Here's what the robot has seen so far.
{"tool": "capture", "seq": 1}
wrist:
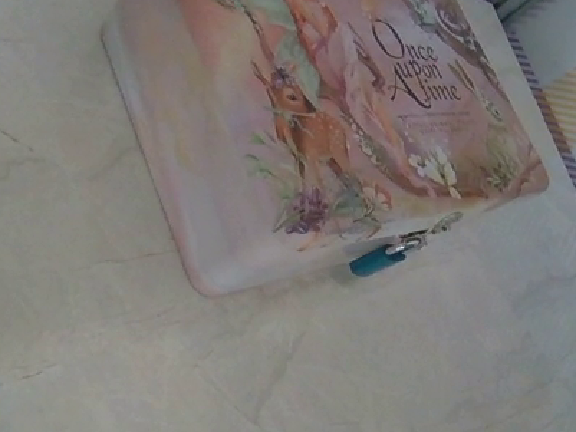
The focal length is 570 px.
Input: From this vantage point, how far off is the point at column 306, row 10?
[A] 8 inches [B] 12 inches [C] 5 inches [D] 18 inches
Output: B
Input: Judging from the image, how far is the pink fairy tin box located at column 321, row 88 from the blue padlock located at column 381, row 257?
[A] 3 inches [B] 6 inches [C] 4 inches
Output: C
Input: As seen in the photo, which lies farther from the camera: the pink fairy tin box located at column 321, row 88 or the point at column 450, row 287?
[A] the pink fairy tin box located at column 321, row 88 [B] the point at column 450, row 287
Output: B
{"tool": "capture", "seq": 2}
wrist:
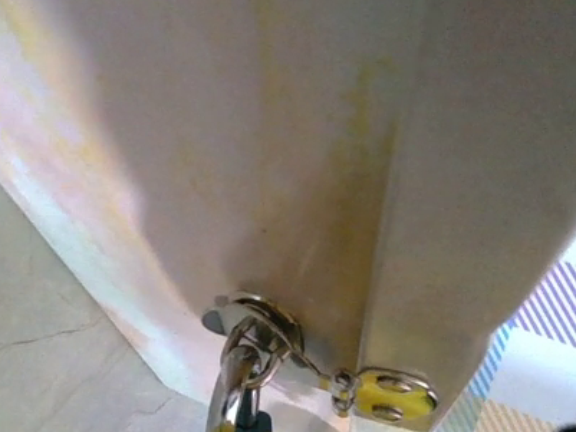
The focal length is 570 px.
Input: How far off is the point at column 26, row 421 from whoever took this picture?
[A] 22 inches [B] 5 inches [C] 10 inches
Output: B
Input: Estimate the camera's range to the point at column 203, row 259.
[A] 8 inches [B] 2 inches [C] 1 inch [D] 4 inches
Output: D
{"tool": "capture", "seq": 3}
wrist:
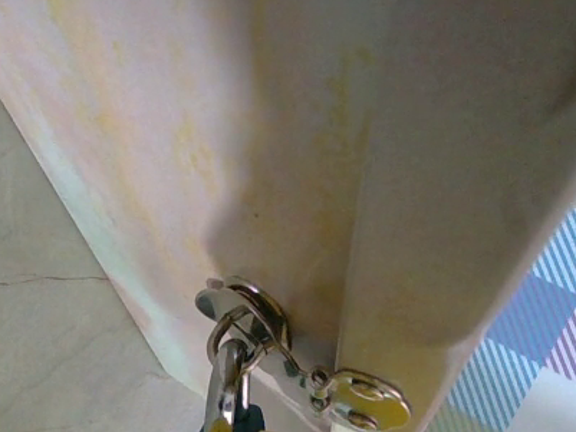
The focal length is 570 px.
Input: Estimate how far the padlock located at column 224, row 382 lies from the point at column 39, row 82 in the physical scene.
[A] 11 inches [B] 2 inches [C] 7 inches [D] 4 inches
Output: B
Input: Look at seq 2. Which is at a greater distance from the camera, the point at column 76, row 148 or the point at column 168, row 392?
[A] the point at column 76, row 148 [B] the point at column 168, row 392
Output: B
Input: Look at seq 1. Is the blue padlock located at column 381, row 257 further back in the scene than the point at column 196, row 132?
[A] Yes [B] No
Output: A
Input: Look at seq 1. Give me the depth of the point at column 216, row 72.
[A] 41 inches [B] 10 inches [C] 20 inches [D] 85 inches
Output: B
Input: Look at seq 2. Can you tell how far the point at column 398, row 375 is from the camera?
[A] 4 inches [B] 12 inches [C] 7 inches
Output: A
